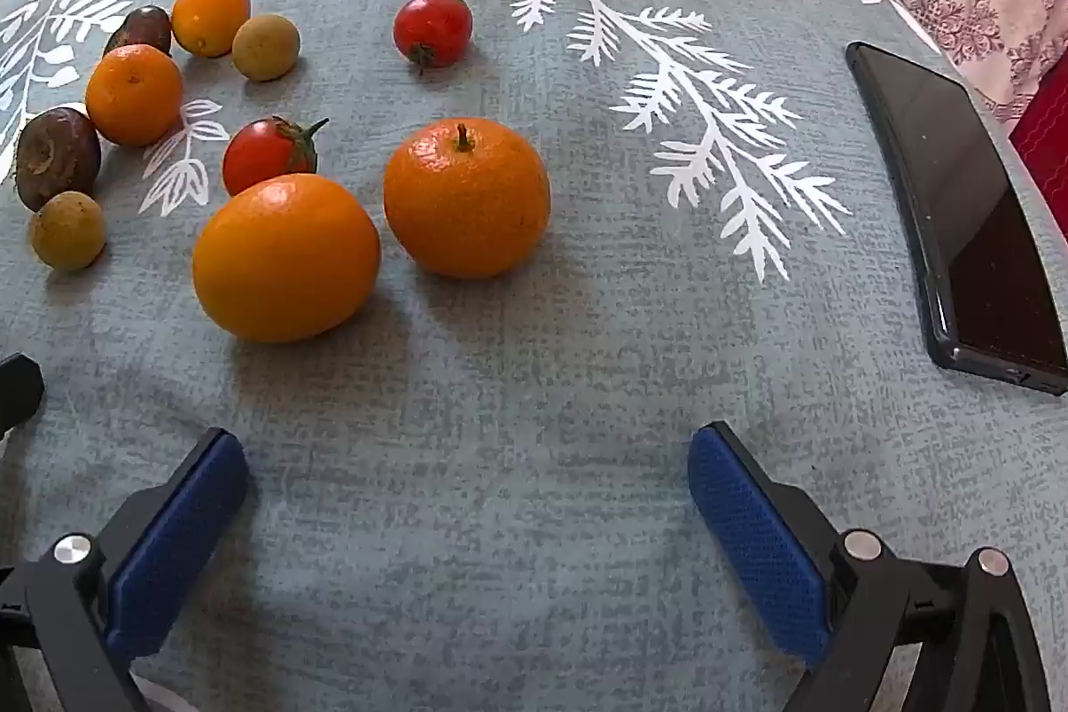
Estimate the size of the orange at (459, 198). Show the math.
True size: about 3.9 cm
Edge pixels: (384, 198), (549, 198)
Size in pixels = 549 - 384 = 165 px
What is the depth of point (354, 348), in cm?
12.6
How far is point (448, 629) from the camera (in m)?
0.088
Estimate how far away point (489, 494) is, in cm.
10.4
